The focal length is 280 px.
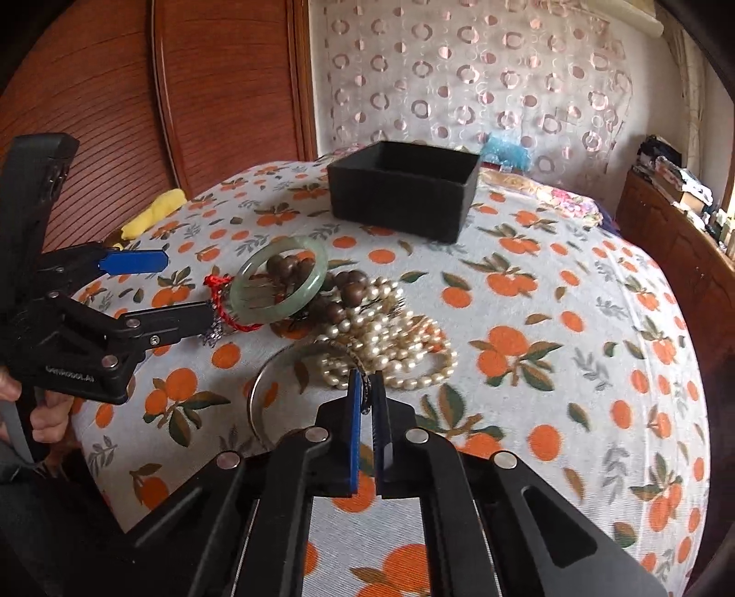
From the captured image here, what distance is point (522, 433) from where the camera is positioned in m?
0.12

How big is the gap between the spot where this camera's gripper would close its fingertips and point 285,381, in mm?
49

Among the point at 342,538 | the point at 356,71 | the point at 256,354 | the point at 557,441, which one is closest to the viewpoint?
the point at 342,538

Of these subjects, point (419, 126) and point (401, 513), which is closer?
point (401, 513)

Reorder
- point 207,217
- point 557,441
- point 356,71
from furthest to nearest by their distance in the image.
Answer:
1. point 356,71
2. point 207,217
3. point 557,441

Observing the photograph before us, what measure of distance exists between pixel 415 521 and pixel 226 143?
1.17 meters

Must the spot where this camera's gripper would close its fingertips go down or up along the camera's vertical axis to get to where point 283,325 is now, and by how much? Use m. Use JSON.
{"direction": "up", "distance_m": 0.026}

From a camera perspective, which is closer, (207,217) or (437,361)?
(437,361)

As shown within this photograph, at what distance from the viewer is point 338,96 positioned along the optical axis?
1.77 meters

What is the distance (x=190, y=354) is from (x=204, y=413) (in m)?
0.05

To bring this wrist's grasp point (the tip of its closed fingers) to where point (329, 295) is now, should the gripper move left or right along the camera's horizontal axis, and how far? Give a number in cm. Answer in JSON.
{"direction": "left", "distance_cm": 2.2}

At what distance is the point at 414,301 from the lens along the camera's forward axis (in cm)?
18.9

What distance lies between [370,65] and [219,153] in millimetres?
1506

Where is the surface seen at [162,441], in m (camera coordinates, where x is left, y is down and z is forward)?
(0.116, 0.076, 0.118)

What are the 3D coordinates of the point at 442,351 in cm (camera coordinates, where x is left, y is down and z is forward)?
(-4.4, 2.4, 16.0)

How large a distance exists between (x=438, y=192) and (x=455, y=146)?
198.2 centimetres

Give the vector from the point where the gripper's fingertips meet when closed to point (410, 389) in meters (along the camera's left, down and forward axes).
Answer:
(-0.022, 0.006, 0.015)

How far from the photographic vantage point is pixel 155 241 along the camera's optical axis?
0.28m

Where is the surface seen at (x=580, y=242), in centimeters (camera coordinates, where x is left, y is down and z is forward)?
(-24.1, -7.5, 24.5)

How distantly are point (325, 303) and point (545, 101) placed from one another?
2.13 meters

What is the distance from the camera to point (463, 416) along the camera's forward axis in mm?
131

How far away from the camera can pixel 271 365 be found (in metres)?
0.15

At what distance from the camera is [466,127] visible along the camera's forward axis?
161.8 centimetres

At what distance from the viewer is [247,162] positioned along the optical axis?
97.9 cm

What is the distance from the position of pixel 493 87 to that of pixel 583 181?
903 mm

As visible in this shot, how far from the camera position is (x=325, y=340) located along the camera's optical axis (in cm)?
15.7

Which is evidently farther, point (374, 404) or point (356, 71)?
point (356, 71)
